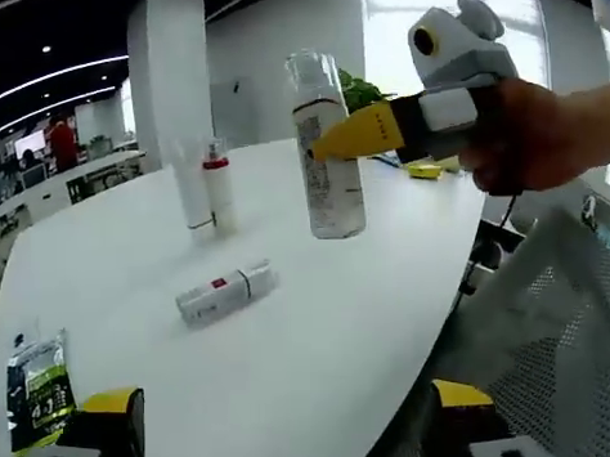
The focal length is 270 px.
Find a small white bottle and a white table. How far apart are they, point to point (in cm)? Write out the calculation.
Small white bottle: at (225, 296), depth ≈ 29.4 cm
White table: at (372, 313), depth ≈ 28.3 cm
Offset in the image plane ≈ 16.2 cm
Depth offset = 29.4 − 28.3 = 1.1 cm
Straight-line distance = √(offset in the image plane² + depth offset²) = √(16.2² + 1.1²) = 16.2 cm
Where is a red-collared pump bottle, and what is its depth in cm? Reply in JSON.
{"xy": [220, 184], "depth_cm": 40.1}
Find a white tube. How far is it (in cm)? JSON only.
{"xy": [194, 184], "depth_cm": 38.2}
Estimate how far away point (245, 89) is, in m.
2.848
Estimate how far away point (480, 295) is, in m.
0.238
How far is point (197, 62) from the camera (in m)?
2.183
